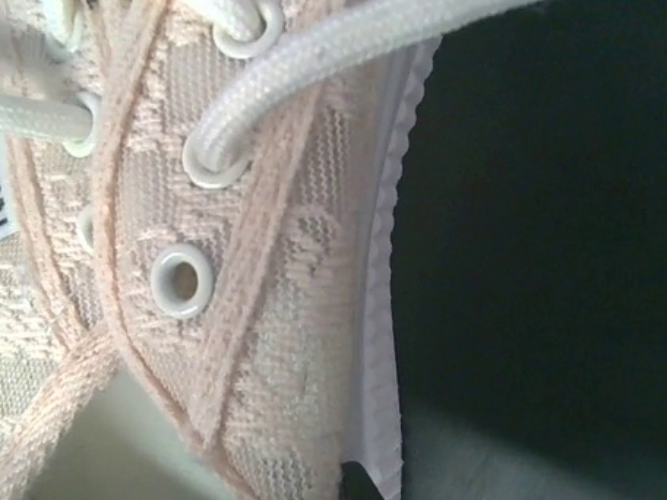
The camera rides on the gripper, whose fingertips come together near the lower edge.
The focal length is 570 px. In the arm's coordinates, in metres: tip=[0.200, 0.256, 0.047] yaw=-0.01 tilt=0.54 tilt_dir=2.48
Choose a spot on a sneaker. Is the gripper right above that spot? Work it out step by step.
Sneaker: pixel (177, 116)
Spot straight below the gripper: (382, 416)
Offset right in the picture ≈ -0.005 m
Offset up in the picture ≈ 0.058 m
Picture right, in the arm's axes = (cos(yaw), sin(yaw)) = (cos(-0.01), sin(-0.01)) = (1.000, -0.010)
Picture up, in the arm's axes = (-sin(yaw), cos(yaw)) = (0.010, 1.000)
Move = offset right · picture right + offset up · picture up = -0.005 · (1.000, -0.010) + 0.058 · (0.010, 1.000) = (-0.004, 0.058) m
Goal = tip + move = (0.200, 0.256) + (-0.004, 0.058) = (0.196, 0.314) m
Distance to move = √((-0.004)² + 0.058²) = 0.058 m
Lined up (within 0.02 m)? 0.058 ≥ 0.02, so no
